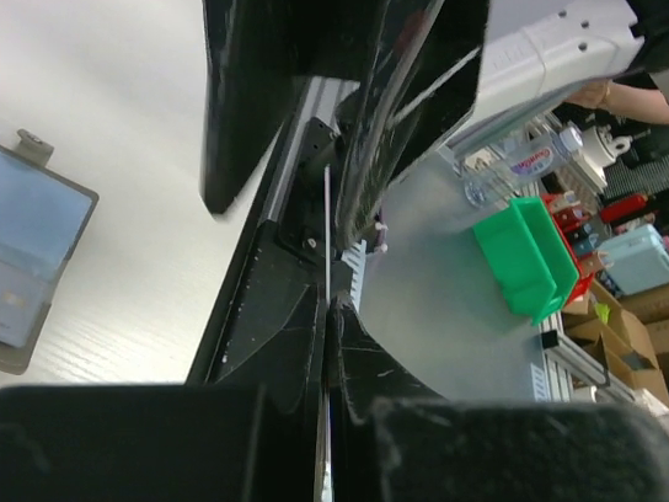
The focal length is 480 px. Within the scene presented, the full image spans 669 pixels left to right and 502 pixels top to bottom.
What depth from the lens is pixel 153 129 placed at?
41.8 cm

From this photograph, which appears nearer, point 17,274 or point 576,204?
point 17,274

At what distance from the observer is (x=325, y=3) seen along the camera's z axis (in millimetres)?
165

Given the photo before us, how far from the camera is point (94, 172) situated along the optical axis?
362mm

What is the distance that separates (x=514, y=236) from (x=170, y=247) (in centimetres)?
50.9

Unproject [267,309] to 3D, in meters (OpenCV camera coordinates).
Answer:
(-0.059, 0.051, 0.424)

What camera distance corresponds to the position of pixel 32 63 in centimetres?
36.1

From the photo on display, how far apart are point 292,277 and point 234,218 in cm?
7.8

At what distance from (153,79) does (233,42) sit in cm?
34.9

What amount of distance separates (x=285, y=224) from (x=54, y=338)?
0.759 feet

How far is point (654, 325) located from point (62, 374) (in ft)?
14.528

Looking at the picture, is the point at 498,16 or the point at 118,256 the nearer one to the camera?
the point at 118,256

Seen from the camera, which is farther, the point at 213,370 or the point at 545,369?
the point at 545,369

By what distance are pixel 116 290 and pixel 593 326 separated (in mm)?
2707

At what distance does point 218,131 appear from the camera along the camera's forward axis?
0.463ft

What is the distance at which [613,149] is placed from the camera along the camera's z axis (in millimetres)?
1276

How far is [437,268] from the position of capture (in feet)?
2.120

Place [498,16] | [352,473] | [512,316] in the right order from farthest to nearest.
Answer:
[512,316]
[498,16]
[352,473]

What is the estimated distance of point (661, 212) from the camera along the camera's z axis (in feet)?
13.085

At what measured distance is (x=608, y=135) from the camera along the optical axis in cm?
128.1

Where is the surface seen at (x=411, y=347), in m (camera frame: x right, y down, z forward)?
(0.086, 0.108, 0.542)

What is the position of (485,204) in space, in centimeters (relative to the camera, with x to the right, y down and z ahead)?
(25.1, -7.7, 80.6)

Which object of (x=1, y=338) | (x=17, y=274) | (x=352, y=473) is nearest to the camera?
(x=352, y=473)
